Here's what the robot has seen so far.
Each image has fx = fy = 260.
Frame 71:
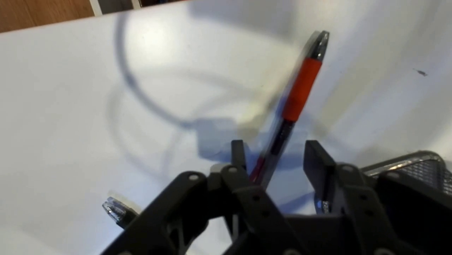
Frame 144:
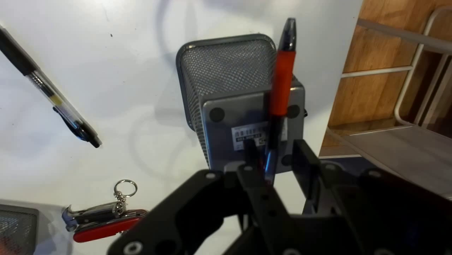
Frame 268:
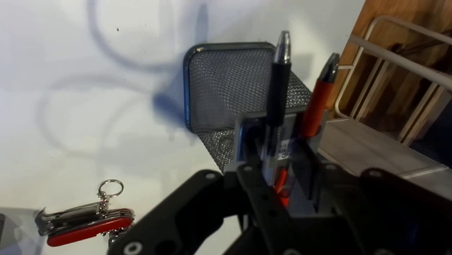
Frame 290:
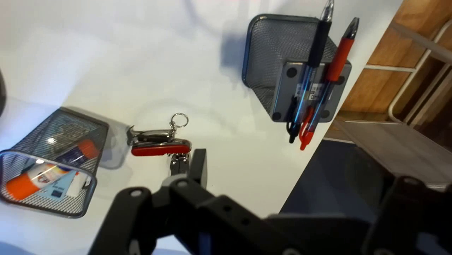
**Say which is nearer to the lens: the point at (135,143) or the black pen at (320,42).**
The black pen at (320,42)

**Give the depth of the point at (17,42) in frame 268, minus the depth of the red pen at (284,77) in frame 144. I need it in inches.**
1.8 in

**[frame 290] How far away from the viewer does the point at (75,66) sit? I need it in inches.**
Approximately 12.9 in

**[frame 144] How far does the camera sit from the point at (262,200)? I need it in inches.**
Approximately 3.8 in

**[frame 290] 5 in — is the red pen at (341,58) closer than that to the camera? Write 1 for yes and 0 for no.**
0

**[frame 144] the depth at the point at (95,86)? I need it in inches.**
Approximately 9.8 in

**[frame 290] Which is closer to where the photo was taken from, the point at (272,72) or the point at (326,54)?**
The point at (326,54)

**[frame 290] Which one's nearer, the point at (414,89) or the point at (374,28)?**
The point at (374,28)

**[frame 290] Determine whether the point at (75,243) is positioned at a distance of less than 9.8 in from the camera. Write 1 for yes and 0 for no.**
0

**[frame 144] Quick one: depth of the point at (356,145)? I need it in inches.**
Approximately 41.4 in

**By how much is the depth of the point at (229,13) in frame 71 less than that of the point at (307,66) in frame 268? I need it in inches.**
5.5 in

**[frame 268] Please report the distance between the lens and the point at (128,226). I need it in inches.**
Approximately 12.8 in

